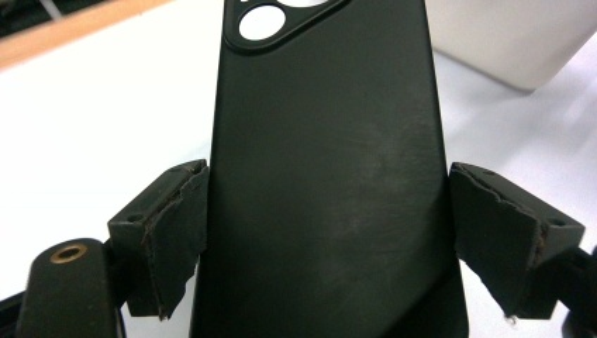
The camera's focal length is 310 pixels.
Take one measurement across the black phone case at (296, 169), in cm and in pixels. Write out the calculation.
Actual size ≈ 6.8 cm
Edge pixels: (211, 169), (445, 169)
Size in the image = 445 - 211 = 234 px
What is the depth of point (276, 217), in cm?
8.4
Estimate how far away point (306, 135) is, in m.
0.090
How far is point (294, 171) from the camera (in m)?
0.086
